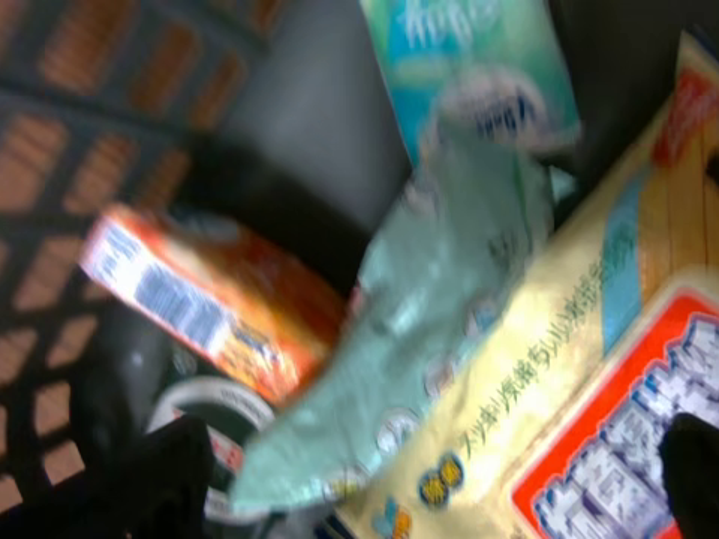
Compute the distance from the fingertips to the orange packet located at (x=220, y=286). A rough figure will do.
7 cm

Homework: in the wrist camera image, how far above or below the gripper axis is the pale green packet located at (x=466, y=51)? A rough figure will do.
up 7 cm

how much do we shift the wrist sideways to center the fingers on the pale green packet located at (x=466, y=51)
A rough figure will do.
right 1 cm

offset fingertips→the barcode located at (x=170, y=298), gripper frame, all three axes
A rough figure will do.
left 7 cm, up 1 cm, forward 4 cm

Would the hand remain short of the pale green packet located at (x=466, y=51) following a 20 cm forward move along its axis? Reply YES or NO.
NO

